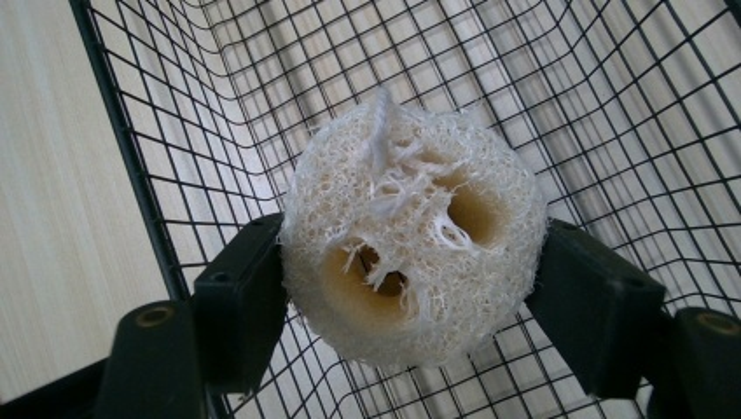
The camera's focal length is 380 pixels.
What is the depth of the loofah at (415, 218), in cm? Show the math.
Real size ≈ 5.1 cm
Edge pixels: (370, 363), (449, 113)
Apparent size = √((449 - 370)² + (363 - 113)²) = 262 px
Depth = focal length × real size / apparent size = 380 × 5.1 / 262 = 7.4 cm
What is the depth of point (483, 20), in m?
0.17
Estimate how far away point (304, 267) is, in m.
0.07
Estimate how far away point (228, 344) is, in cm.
6.7
